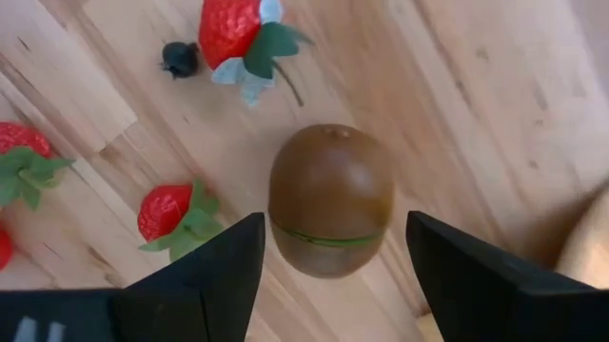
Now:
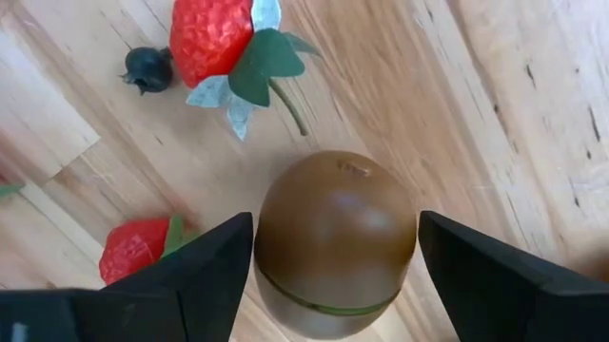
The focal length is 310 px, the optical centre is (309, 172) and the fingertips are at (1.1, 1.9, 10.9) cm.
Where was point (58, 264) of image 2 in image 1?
[98, 231]
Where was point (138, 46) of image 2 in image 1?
[171, 41]
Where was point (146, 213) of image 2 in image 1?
[172, 182]
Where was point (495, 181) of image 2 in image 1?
[461, 146]
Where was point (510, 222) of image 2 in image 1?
[478, 184]
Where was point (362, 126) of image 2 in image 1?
[349, 102]
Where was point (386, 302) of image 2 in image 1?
[374, 237]
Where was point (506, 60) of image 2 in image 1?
[463, 45]
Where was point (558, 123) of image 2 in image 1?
[510, 95]
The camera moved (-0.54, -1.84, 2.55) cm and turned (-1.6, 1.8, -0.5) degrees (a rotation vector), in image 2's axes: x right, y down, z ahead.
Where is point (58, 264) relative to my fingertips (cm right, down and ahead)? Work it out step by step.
In image 1: (98, 231)
Lens distortion: small
Without the rotation = (98, 231) rotated by (1.6, -1.8, 0.5) degrees = (84, 221)
Shift in y = 221 - 264 = -43 px
Pixels from centre = 221 - 172 = 49 px
Depth = (focal length * move down - pixels from centre * move ahead) / shift = (310 * (-1.84) - 49 * 2.55) / (-43) = (-570.4 - 124.95) / (-43) = -695.35 / (-43) = 16.2 cm
Right of the camera: about -13.3 cm
Down from the camera: about 4.9 cm
From the fingertips = (right, down, depth) - fingertips = (-13.3, 4.9, 16.2) - (1.1, 1.9, 10.9) = (-14.4, 3.0, 5.3) cm
Between the fingers? no
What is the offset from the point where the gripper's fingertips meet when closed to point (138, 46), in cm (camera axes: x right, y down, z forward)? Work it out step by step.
In image 1: (171, 41)
Lens distortion: small
Without the rotation = (171, 41) rotated by (1.6, -1.8, 0.5) degrees = (159, 27)
Shift in x = 159 - 138 = 21 px
Pixels from centre = 159 - 309 = -150 px
Depth = (focal length * move right - pixels from centre * move ahead) / shift = (310 * (-0.54) - (-150) * 2.55) / 21 = (-167.4 - (-382.5)) / 21 = 215.1 / 21 = 10.2 cm
Right of the camera = (x - centre x) * depth / focal length = (138 - 309) * 10.2 / 310 = -5.6 cm
Down from the camera = (y - centre y) * depth / focal length = (46 - 172) * 10.2 / 310 = -4.1 cm
From the fingertips = (right, down, depth) - fingertips = (-5.6, -4.1, 10.2) - (1.1, 1.9, 10.9) = (-6.7, -6.0, -0.7) cm
Between the fingers? no
